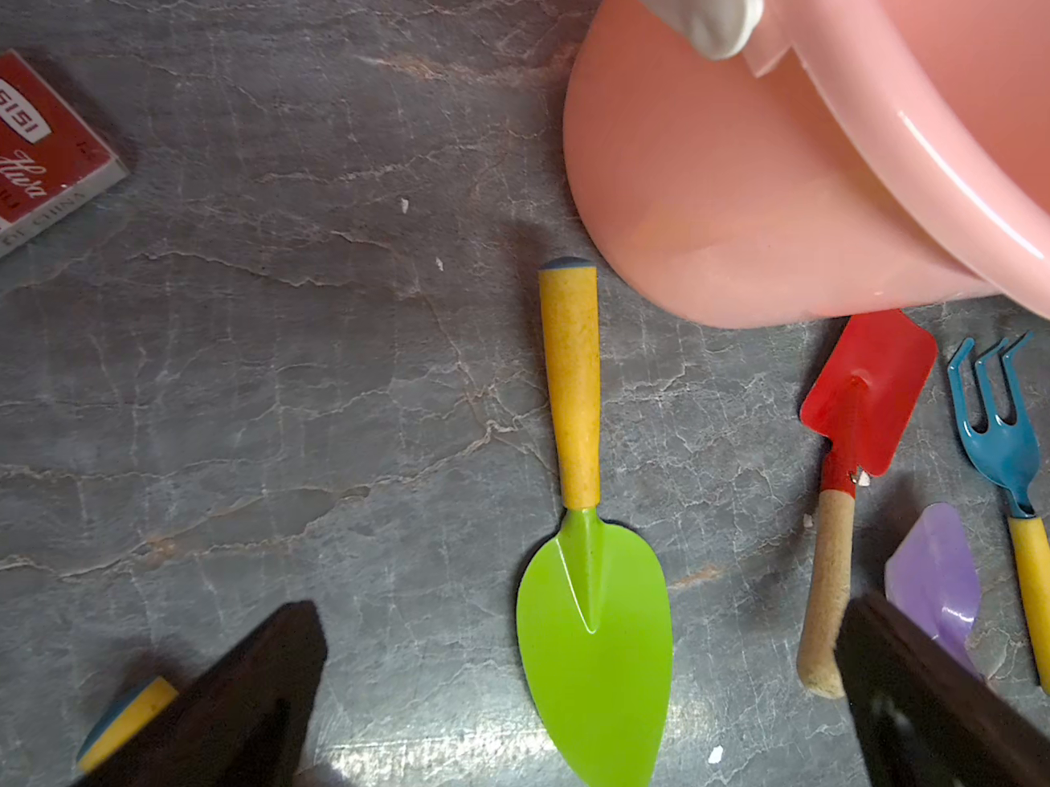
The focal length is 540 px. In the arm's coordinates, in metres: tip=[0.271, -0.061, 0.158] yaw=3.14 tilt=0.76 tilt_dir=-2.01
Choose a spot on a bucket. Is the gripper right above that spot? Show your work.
Bucket: at (895, 112)
Spot straight below the gripper: (450, 516)
Gap right in the picture ≈ 0.047 m
Gap up in the picture ≈ 0.082 m
Picture right, in the arm's axes = (cos(yaw), sin(yaw)) = (cos(3.14), sin(3.14)) = (-1.000, 0.002)
Picture up, in the arm's axes = (-sin(yaw), cos(yaw)) = (-0.002, -1.000)
Move = gap right * picture right + gap up * picture up = 0.047 * (-1.000, 0.002) + 0.082 * (-0.002, -1.000) = (-0.047, -0.082) m
Target = tip + move = (0.271, -0.061) + (-0.047, -0.082) = (0.224, -0.143) m
Distance to move = sqrt((-0.047)^2 + (-0.082)^2) = 0.095 m
Lined up (within 0.02 m)? 0.095 >= 0.02, so no
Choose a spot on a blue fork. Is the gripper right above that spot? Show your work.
Blue fork: at (1002, 450)
Spot straight below the gripper: (450, 516)
Gap right in the picture ≈ 0.358 m
Gap up in the picture ≈ 0.020 m
Picture right, in the arm's axes = (cos(yaw), sin(yaw)) = (cos(3.14), sin(3.14)) = (-1.000, 0.002)
Picture up, in the arm's axes = (-sin(yaw), cos(yaw)) = (-0.002, -1.000)
Move = gap right * picture right + gap up * picture up = 0.358 * (-1.000, 0.002) + 0.020 * (-0.002, -1.000) = (-0.358, -0.019) m
Target = tip + move = (0.271, -0.061) + (-0.358, -0.019) = (-0.087, -0.080) m
Distance to move = sqrt((-0.358)^2 + (-0.019)^2) = 0.359 m
Lined up (within 0.02 m)? 0.359 >= 0.02, so no
